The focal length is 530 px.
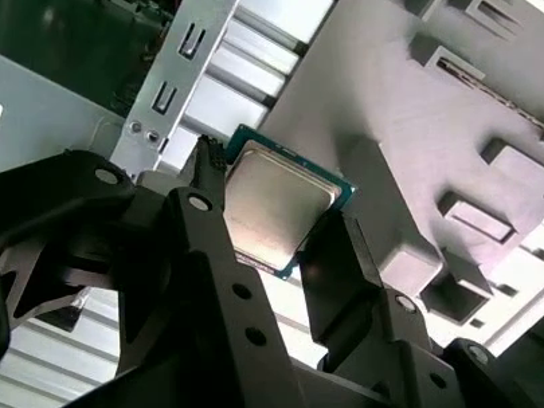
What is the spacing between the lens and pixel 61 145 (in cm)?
20.7

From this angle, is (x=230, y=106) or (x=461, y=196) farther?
(x=461, y=196)

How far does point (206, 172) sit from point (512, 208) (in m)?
0.328

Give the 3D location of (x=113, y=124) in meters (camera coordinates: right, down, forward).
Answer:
(-0.061, -0.031, 0.204)

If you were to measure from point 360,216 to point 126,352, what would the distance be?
22.0cm

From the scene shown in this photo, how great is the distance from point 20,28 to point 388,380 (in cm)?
30.5

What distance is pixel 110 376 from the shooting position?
0.484 meters

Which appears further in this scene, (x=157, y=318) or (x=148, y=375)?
(x=157, y=318)

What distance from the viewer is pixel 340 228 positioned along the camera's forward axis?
14.7cm

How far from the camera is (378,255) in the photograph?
25.8 centimetres

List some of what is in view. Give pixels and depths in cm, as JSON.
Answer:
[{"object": "cpu", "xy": [274, 204], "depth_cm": 15.3}]

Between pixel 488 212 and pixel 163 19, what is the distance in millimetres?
264

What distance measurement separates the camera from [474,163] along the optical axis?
38.4cm

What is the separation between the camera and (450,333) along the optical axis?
471 mm

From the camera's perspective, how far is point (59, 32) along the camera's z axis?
0.314 m

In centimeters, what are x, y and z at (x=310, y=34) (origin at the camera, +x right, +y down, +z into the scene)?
(2.4, -10.7, 34.5)

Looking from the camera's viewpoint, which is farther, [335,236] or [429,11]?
[429,11]

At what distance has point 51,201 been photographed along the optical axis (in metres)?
0.093
